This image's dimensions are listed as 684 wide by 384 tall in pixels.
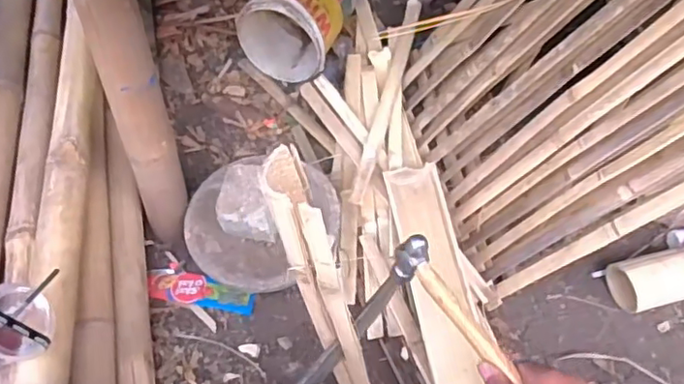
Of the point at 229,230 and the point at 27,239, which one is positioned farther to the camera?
the point at 229,230

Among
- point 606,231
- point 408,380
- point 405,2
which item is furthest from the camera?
point 405,2

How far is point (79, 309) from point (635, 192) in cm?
74.2

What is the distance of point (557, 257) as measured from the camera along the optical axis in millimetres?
862

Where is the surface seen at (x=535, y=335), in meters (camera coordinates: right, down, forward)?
(0.293, 0.218, 0.935)

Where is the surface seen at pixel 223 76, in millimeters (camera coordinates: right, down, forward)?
(-240, -232, 1211)

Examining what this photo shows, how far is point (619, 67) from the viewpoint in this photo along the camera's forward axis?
819mm

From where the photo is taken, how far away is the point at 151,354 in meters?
0.877

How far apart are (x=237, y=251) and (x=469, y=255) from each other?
36.9 cm

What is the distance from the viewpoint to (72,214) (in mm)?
841

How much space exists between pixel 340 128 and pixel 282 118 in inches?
5.30

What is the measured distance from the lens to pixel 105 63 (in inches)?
28.79

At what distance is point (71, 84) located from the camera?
38.37 inches

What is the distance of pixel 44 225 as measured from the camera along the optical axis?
817mm

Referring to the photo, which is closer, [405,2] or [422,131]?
[422,131]

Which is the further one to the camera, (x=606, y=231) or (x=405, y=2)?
(x=405, y=2)

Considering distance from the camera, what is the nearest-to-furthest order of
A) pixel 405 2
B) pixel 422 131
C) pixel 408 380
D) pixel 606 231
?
pixel 606 231
pixel 408 380
pixel 422 131
pixel 405 2

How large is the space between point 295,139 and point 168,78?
0.306m

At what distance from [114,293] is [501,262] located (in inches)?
23.21

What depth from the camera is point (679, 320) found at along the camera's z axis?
36.66 inches

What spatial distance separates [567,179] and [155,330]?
65.0 centimetres

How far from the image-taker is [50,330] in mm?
709

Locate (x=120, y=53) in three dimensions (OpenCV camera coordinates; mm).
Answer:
(-272, -170, 730)
